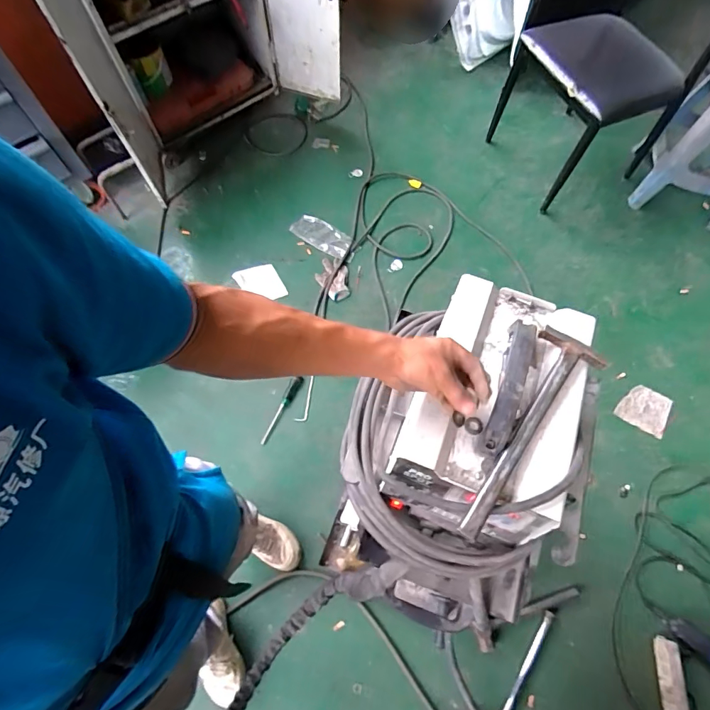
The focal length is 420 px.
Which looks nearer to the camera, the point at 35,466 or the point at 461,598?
the point at 35,466

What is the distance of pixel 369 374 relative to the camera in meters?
0.491

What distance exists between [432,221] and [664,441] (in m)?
1.139

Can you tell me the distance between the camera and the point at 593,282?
1621 mm

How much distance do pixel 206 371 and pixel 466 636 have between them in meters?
1.135

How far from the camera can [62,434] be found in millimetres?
230

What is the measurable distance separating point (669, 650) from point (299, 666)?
100.1 centimetres

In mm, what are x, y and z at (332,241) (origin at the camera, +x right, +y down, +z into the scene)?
(-89, -450, 1668)

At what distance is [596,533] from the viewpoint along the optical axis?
1277 millimetres

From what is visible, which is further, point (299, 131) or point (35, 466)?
point (299, 131)

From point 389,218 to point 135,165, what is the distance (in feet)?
3.182

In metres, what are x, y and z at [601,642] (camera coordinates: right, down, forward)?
(0.682, 0.798, 1.165)

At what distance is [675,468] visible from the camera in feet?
4.447

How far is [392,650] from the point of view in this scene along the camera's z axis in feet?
3.674

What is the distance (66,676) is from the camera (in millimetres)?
286

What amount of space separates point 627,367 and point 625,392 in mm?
94

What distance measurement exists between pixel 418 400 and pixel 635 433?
101.3 centimetres

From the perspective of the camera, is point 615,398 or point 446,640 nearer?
point 446,640

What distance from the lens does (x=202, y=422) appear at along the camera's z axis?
134.8 cm

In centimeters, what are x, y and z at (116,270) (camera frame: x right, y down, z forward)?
(-15.1, -5.4, 26.5)

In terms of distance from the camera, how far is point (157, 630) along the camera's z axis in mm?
383

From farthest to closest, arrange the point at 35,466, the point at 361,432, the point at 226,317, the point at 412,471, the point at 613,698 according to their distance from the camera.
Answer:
the point at 613,698 → the point at 361,432 → the point at 412,471 → the point at 226,317 → the point at 35,466

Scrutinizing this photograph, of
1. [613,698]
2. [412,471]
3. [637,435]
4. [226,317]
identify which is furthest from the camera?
[637,435]
